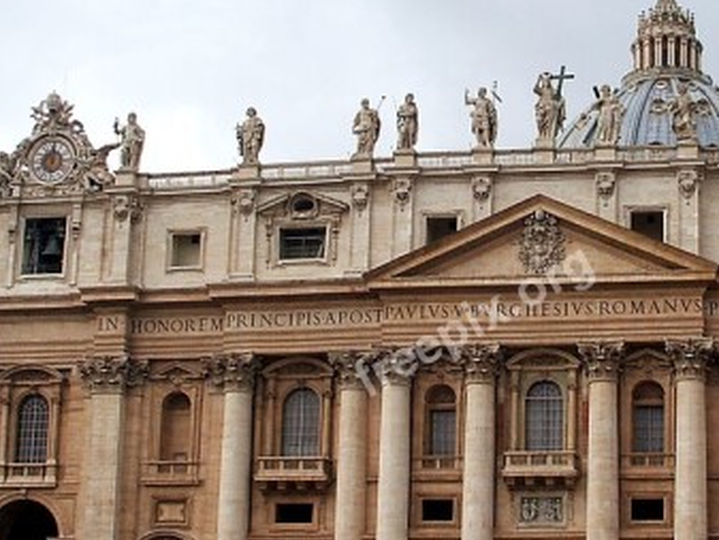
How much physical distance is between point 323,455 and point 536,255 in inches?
404

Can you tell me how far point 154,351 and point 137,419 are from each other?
2.55 m

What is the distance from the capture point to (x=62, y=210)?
220 feet

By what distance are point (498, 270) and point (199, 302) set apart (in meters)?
11.2

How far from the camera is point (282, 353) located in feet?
205

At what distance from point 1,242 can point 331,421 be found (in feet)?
48.5

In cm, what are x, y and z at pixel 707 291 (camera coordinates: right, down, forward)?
(1176, 69, 5888)

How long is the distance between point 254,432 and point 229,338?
3.51 meters

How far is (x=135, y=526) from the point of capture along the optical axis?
207ft

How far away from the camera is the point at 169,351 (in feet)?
211

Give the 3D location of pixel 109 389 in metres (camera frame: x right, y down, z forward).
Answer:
(-8.90, 4.30, 63.85)

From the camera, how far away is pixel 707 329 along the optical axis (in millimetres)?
58697

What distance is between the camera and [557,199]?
6070 cm

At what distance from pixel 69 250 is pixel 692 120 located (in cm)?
2324

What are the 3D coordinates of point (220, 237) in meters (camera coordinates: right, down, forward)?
(-5.02, -1.14, 64.97)

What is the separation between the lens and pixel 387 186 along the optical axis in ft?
207

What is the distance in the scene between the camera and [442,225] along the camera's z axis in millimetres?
62612

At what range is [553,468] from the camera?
192 feet
